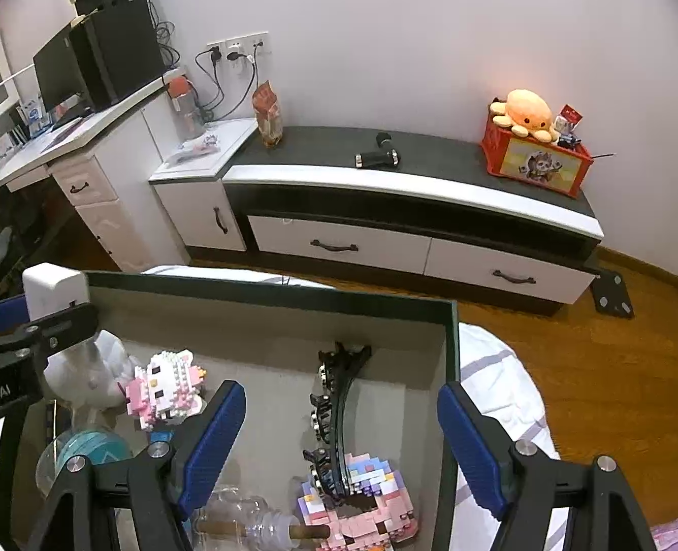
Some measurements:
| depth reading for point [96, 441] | 11.9 cm |
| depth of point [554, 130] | 70.4 cm |
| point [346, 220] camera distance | 89.4 cm |
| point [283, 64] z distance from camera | 87.9 cm |
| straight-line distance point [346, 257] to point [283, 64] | 71.0 cm |
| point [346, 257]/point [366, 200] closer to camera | Point [366, 200] |
